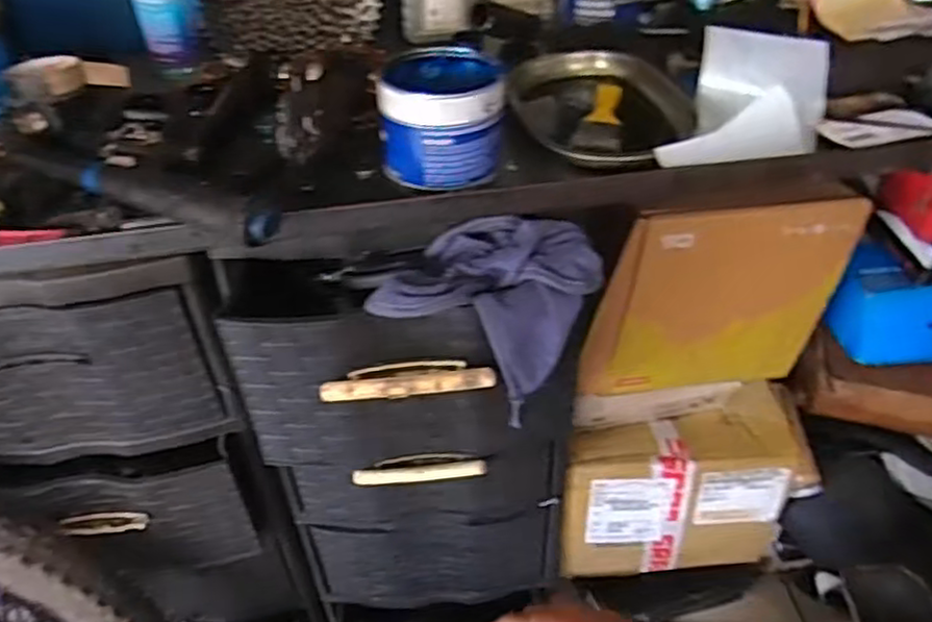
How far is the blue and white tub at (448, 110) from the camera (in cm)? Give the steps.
Endpoints: (440, 46), (440, 191)
True size ≈ 12.3 cm
Apparent size = 191 - 46 = 145 px
Focal length ≈ 720 px
Depth = focal length · true size / apparent size = 720 · 12.3 / 145 = 61.1 cm
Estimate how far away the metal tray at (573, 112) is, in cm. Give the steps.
Endpoints: (509, 109), (696, 109)
True size ≈ 17.5 cm
Apparent size = 696 - 509 = 187 px
Depth = focal length · true size / apparent size = 720 · 17.5 / 187 = 67.4 cm
